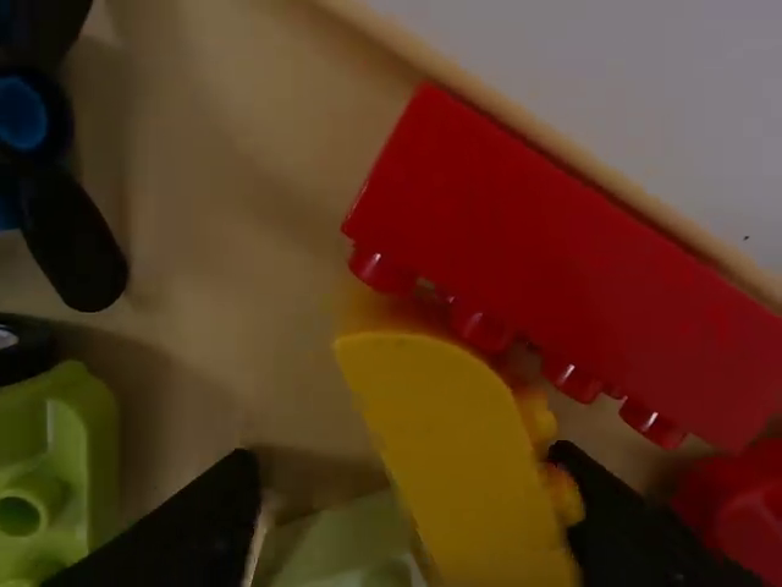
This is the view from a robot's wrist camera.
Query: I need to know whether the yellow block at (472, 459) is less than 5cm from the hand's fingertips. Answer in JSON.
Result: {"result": true}
